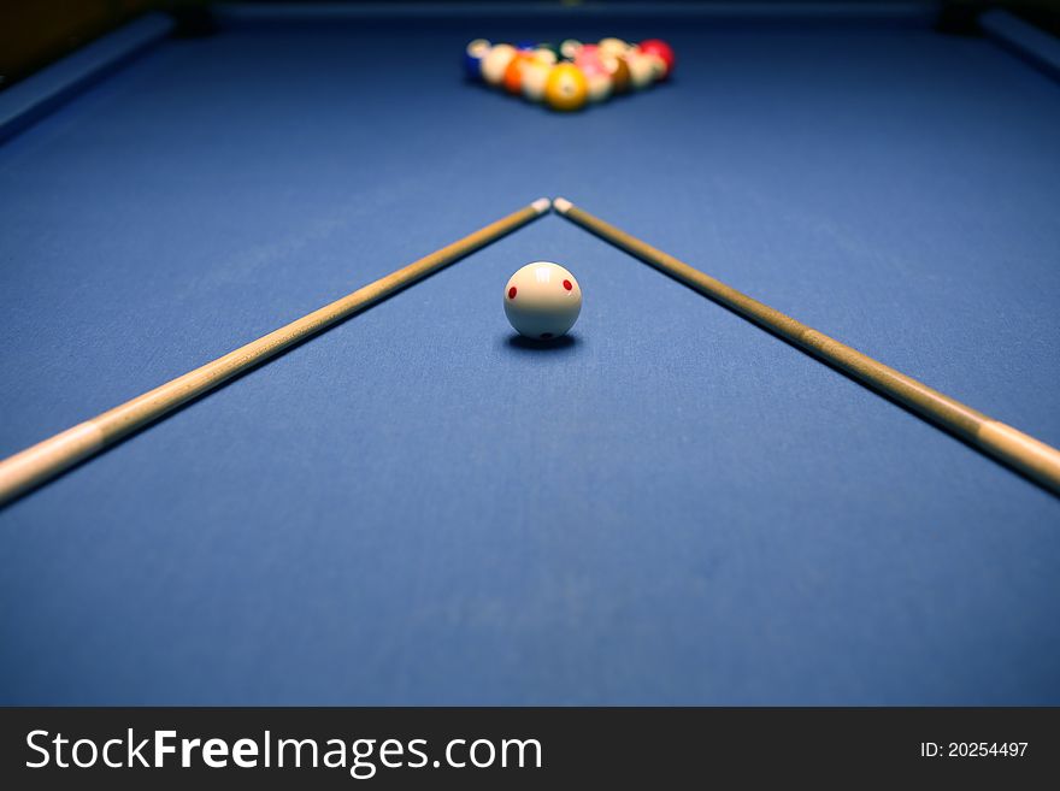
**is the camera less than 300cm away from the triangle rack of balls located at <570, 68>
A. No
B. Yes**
B. Yes

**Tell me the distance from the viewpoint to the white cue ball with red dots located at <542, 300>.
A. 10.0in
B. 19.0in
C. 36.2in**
C. 36.2in

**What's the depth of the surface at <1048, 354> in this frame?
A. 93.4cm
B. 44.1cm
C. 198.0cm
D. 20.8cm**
A. 93.4cm

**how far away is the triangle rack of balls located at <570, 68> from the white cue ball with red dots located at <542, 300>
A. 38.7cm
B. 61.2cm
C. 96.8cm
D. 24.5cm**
B. 61.2cm

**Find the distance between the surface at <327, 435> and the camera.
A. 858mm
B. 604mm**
A. 858mm

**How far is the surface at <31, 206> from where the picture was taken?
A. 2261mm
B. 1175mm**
B. 1175mm

